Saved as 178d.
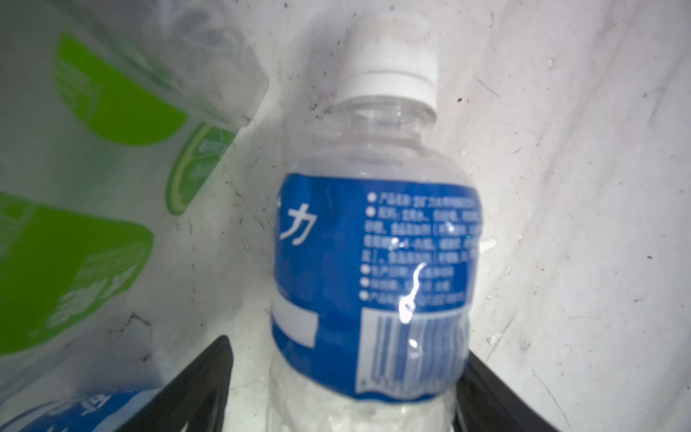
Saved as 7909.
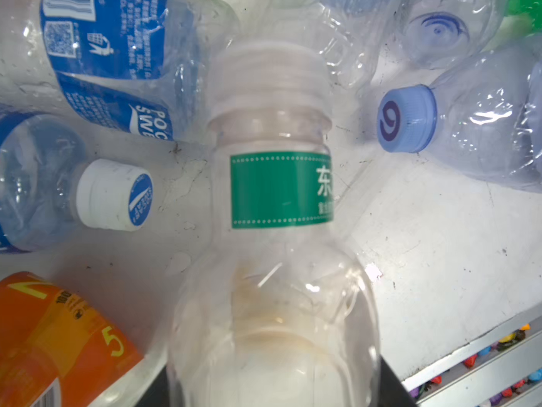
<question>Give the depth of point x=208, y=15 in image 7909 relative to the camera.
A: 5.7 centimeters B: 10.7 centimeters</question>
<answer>B: 10.7 centimeters</answer>
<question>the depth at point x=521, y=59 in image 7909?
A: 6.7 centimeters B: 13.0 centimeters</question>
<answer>B: 13.0 centimeters</answer>
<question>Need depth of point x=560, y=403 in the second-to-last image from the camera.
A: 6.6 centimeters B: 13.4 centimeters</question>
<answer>B: 13.4 centimeters</answer>
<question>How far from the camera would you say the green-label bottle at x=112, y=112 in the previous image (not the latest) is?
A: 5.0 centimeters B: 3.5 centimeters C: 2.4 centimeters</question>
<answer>A: 5.0 centimeters</answer>
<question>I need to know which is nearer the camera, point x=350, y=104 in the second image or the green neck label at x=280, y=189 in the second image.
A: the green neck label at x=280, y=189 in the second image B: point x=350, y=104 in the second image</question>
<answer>A: the green neck label at x=280, y=189 in the second image</answer>
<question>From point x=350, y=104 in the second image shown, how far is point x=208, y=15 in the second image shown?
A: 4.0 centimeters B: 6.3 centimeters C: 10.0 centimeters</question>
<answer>C: 10.0 centimeters</answer>
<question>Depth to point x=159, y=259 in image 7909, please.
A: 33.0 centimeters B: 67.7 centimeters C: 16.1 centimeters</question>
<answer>C: 16.1 centimeters</answer>
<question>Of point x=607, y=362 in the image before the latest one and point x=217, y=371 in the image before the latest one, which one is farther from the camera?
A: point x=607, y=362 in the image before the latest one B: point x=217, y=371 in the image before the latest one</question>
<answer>A: point x=607, y=362 in the image before the latest one</answer>
